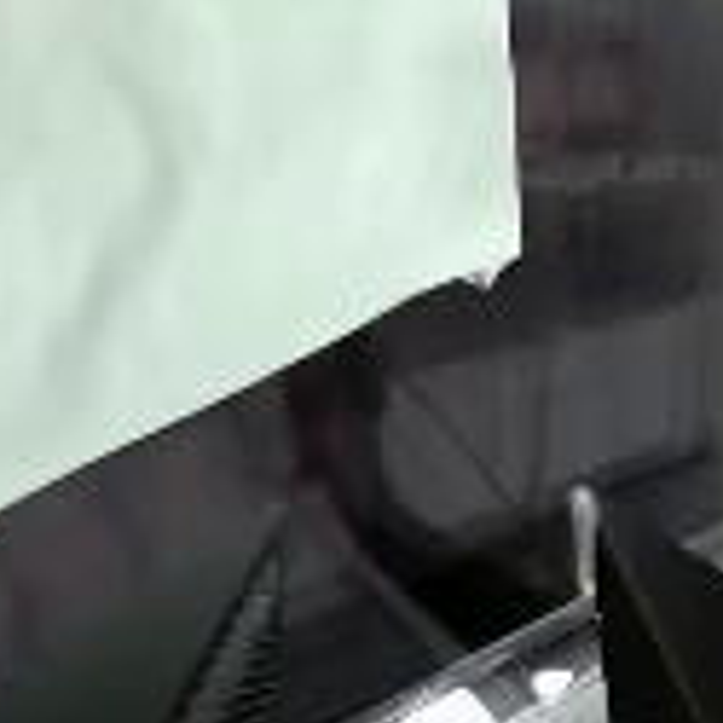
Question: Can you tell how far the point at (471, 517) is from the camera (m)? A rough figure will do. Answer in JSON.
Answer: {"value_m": 0.54}

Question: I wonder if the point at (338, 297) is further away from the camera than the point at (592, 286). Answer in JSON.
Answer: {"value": false}

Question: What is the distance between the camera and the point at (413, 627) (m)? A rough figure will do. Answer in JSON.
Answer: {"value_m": 0.52}

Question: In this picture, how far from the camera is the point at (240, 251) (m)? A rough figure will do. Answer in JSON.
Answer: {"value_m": 0.42}

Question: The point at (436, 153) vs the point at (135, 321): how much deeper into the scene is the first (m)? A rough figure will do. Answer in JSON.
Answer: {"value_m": 0.09}

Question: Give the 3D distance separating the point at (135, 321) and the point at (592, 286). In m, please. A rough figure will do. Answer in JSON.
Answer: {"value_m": 0.24}

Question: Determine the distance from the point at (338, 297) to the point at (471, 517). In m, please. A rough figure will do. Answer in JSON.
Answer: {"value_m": 0.13}

